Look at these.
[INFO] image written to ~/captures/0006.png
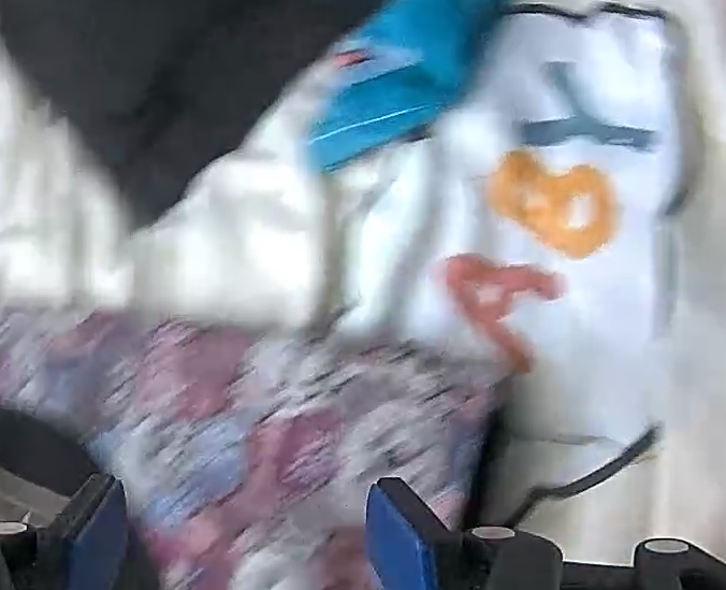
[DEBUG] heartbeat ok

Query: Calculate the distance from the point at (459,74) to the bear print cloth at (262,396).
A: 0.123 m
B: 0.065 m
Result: A
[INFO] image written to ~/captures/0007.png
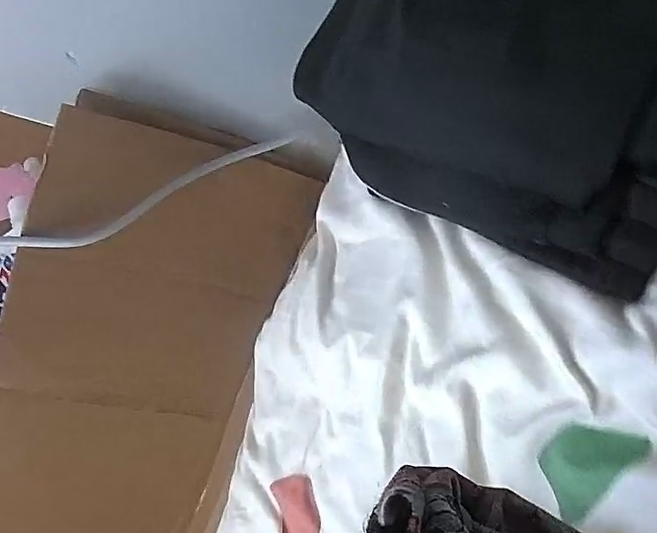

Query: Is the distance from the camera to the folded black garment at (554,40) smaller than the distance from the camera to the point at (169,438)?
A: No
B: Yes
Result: B
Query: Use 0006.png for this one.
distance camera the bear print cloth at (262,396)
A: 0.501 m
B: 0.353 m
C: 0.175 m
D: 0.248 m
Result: D
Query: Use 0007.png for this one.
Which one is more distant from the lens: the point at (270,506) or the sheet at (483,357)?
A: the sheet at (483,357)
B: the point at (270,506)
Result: B
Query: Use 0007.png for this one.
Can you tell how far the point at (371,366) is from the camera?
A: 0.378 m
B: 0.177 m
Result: A
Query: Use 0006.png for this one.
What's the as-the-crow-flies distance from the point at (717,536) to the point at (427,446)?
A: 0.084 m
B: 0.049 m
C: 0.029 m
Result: A
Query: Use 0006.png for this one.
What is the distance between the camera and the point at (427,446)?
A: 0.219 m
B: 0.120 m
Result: A
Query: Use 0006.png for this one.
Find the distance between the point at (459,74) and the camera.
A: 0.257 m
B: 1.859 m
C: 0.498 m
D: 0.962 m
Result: A
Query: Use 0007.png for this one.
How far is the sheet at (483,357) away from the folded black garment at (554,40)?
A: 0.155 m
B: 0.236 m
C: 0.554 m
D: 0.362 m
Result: A
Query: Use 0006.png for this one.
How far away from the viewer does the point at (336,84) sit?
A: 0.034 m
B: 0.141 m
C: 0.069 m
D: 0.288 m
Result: D
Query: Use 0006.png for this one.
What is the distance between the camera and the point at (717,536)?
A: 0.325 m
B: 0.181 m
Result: B
